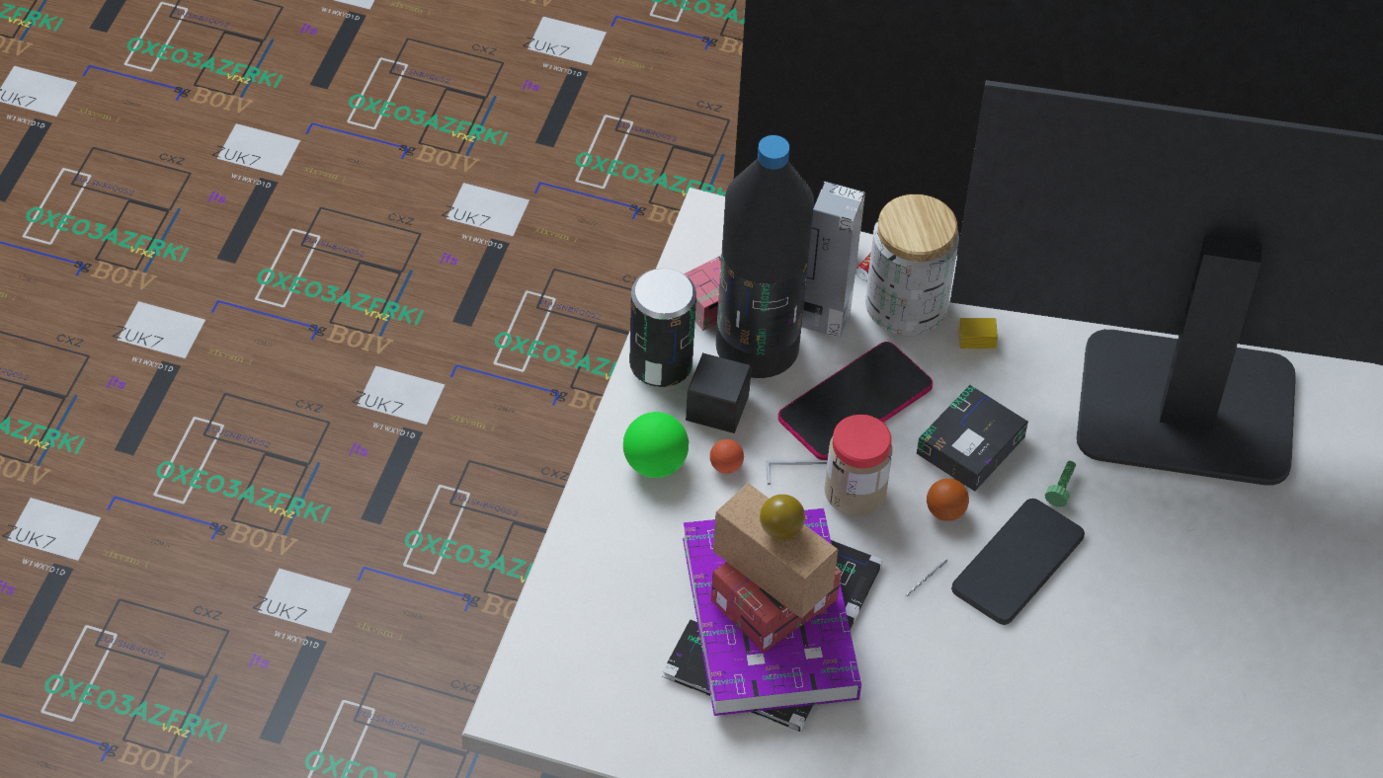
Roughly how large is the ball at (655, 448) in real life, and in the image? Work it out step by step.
Physical size ≈ 6.5 cm
Edges: (655, 412), (655, 477)
Apparent size = 477 - 412 = 65 px
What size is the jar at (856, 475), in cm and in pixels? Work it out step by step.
Physical size ≈ 10.6 cm
Edges: (851, 515), (865, 415)
Apparent size = √((865 - 851)² + (515 - 415)²) = 101 px
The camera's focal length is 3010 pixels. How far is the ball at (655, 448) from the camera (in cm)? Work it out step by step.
Distance = focal length × physical size / apparent size = 3010 × 6.5 / 65 = 301.0 cm
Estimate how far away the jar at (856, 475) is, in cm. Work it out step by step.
Distance = focal length × physical size / apparent size = 3010 × 10.6 / 101 = 315.9 cm
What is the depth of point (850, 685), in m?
2.859
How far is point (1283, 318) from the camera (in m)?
2.977
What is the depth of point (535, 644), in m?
2.919
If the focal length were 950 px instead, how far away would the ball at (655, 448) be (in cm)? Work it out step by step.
Distance = focal length × physical size / apparent size = 950 × 6.5 / 65 = 95.0 cm
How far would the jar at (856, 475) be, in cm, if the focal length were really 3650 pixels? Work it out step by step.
Distance = focal length × physical size / apparent size = 3650 × 10.6 / 101 = 383.1 cm
